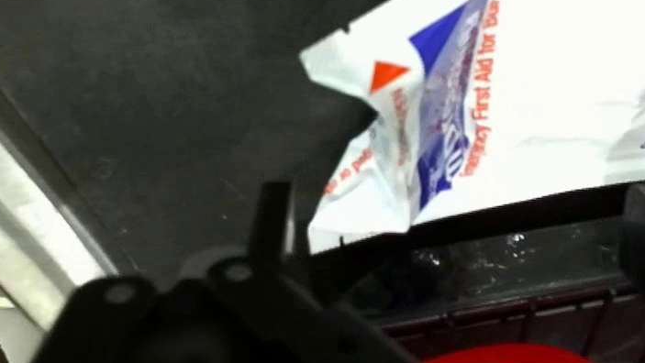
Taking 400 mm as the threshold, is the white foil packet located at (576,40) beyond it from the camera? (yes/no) no
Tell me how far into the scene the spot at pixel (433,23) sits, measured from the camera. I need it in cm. 18.1 cm
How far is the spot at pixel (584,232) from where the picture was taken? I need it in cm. 23.9 cm
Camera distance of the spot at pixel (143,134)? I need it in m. 0.203 m
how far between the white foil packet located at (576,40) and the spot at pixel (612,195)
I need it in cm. 8.8 cm
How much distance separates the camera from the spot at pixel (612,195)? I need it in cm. 26.2 cm
